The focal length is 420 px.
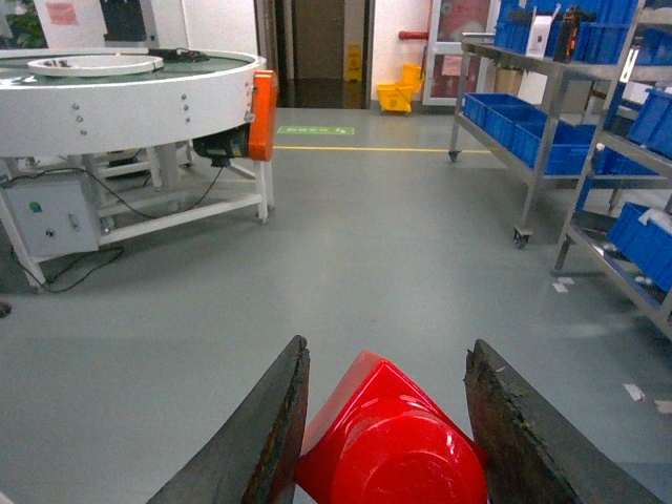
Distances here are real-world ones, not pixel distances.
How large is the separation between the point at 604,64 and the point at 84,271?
268.1cm

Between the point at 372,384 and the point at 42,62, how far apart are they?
273.4cm

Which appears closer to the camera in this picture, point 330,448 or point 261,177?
point 330,448

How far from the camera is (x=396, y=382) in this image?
0.087m

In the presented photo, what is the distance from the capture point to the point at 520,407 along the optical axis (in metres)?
0.077

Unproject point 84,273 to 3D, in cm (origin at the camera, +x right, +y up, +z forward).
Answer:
(-123.1, -5.6, 201.1)

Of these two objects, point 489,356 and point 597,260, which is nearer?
point 489,356

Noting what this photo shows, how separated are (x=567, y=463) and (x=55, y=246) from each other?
84.00 inches

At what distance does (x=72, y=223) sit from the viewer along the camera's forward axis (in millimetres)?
1766

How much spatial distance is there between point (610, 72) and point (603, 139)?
1.192 ft

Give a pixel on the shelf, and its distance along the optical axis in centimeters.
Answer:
[543,138], 199.1 centimeters

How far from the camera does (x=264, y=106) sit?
2068 millimetres

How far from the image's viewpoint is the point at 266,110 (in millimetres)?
2070

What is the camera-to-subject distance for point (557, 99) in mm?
1883

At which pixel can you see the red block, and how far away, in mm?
[394,436], 72 mm

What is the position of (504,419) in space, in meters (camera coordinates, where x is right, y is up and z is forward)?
(0.027, -0.026, 0.068)

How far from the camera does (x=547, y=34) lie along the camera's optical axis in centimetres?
226.3

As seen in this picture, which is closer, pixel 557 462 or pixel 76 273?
pixel 557 462

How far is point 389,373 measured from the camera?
8.9 centimetres
